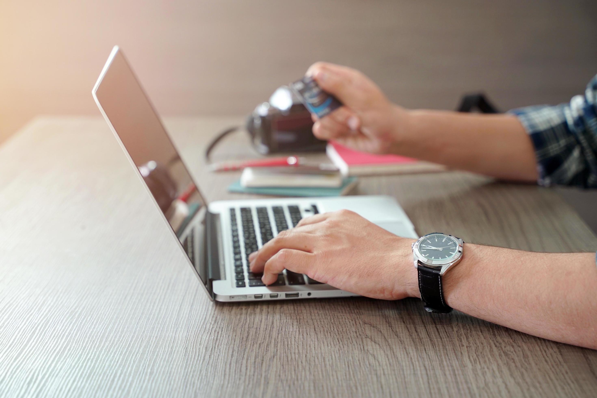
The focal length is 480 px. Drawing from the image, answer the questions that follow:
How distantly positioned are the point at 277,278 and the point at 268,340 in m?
0.10

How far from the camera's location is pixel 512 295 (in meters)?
0.54

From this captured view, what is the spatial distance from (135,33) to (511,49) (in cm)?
148

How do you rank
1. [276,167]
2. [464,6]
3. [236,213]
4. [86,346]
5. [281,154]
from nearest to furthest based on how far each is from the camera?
[86,346], [236,213], [276,167], [281,154], [464,6]

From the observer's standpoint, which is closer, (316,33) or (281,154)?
(281,154)

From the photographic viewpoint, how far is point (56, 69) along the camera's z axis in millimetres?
1965

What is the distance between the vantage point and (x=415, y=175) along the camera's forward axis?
1025mm

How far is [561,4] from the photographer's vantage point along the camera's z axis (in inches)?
70.4

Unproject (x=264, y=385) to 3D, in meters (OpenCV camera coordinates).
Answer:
(-0.03, 0.19, 0.48)

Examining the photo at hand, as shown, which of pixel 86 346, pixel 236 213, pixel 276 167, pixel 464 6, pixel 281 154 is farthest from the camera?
pixel 464 6

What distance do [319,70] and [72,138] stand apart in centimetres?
65

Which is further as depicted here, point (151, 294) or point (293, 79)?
point (293, 79)

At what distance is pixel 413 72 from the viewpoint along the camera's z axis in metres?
1.93

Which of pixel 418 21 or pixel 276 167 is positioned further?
pixel 418 21

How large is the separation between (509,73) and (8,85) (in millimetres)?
2069

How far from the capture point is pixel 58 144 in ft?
3.72

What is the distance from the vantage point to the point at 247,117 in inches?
45.9

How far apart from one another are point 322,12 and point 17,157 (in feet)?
4.05

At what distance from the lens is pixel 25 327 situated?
57cm

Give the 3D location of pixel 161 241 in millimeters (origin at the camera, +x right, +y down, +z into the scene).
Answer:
(-218, 68, 758)

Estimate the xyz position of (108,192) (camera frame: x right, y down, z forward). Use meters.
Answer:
(-0.37, -0.01, 0.92)

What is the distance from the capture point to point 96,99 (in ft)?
1.72

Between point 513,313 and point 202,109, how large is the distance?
66.3 inches
